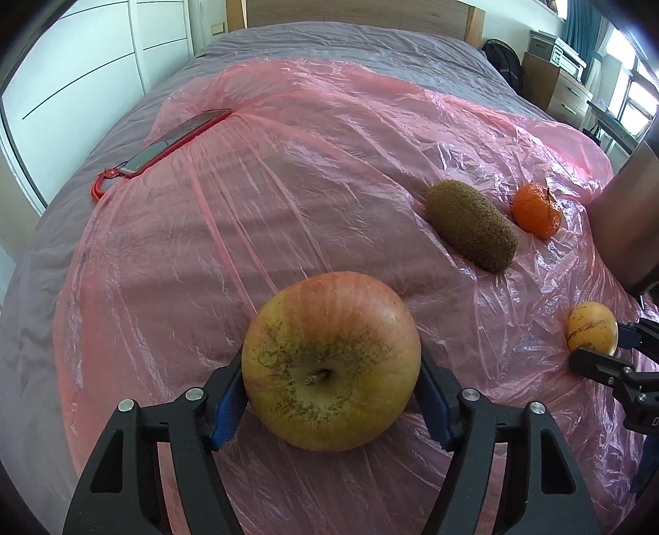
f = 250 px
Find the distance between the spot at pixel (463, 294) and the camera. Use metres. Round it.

0.12 metres

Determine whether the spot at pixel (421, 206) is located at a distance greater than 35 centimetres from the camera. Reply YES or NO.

NO

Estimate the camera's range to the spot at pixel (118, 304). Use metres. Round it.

0.11 metres

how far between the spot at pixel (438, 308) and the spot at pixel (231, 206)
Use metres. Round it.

0.13 metres

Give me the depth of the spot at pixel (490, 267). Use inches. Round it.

5 inches

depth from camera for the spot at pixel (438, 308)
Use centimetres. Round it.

12 centimetres

